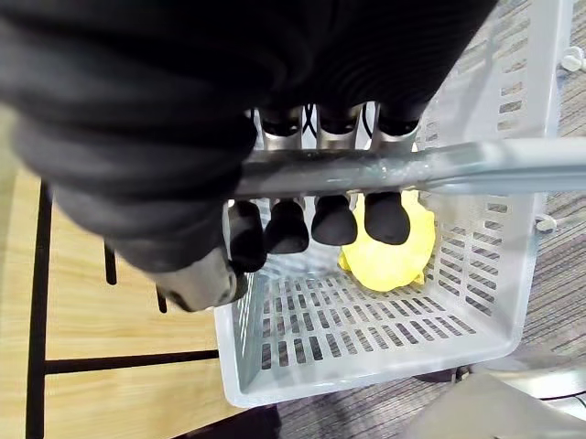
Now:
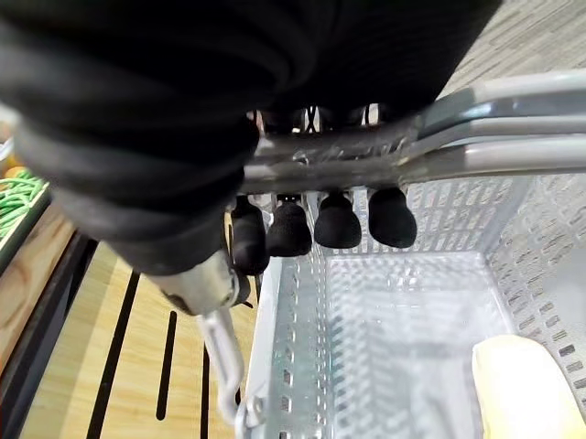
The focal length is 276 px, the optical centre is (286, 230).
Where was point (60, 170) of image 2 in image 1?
on the gripper
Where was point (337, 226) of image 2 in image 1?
moved
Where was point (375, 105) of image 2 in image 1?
on the gripper
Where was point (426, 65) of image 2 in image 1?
on the gripper
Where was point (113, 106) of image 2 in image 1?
on the gripper
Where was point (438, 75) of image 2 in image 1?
on the gripper
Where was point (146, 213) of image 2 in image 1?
on the gripper
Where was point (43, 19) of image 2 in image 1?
on the gripper
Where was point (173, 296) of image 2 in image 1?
on the gripper
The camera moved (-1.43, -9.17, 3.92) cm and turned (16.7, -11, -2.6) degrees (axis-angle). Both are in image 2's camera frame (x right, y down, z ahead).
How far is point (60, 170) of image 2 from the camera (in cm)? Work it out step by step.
Match in image 1: it moves with the camera, so can't triangulate
Estimated depth ~ 4.7 cm
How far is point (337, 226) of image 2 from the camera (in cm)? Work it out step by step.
Match in image 1: it moved, so can't triangulate
Estimated depth ~ 12.3 cm
